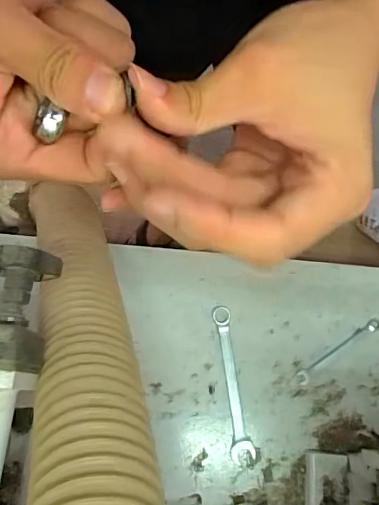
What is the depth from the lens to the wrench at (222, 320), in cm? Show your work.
Opposite edges: (223, 306), (245, 466)
Actual span across the line of sight ≈ 22.5 cm
Apparent span = sqrt((245 - 223)^2 + (466 - 306)^2) = 162 px
Focal length ≈ 460 px
Depth = focal length * actual span / apparent span = 460 * 22.5 / 162 = 63.9 cm
